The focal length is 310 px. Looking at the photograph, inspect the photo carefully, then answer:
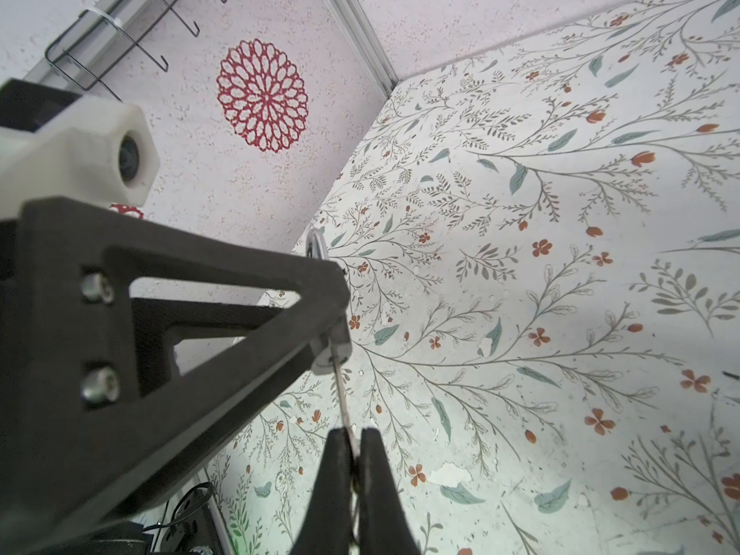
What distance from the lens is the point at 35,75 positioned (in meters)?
0.343

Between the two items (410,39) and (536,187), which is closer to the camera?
(536,187)

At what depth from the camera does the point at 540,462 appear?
21.3 cm

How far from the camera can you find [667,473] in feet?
0.593

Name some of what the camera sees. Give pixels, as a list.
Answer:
- thin silver key [342,396]

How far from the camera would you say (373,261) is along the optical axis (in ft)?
1.342

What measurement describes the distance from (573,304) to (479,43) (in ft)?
1.614

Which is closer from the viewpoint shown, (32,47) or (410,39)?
(32,47)

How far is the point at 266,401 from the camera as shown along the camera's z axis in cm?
11.0

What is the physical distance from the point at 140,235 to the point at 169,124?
50.5 centimetres

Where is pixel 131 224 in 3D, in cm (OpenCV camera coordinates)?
(-6.2, -1.3, 7.6)

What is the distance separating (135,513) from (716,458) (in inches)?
10.41

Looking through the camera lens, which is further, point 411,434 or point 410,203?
point 410,203

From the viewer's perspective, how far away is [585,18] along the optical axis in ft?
1.329

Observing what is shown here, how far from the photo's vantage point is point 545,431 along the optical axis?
0.721 ft

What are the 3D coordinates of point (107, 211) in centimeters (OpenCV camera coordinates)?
(-6.6, -1.6, 7.4)

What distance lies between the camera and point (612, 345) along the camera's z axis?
22.2 centimetres

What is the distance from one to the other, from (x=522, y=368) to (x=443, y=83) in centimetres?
47.3
